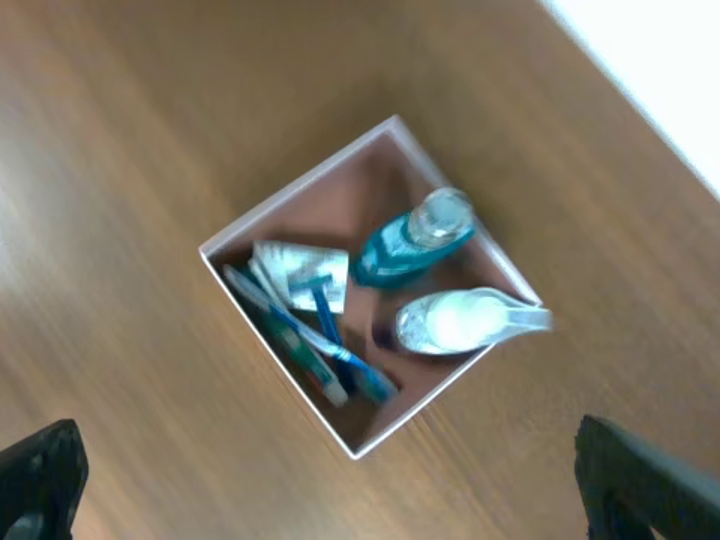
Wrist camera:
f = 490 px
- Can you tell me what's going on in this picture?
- An open box sits on a brown wood-grain surface, holding two small bottles, what looks like a blue razor, a toothbrush and a pale packet. The dark fingers of a gripper show at the lower left and lower right. A bright white area fills the top right corner.
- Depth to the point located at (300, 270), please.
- Approximately 43.1 centimeters
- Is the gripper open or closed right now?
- The gripper is open, with its two fingers far apart.
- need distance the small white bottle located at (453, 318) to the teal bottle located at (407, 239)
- Approximately 6.5 centimeters
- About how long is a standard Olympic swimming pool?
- 50 metres.
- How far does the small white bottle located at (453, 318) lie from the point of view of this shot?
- Approximately 34.6 centimeters
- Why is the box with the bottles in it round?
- It isn't round; it's four-sided.
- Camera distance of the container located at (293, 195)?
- Approximately 38.3 centimeters
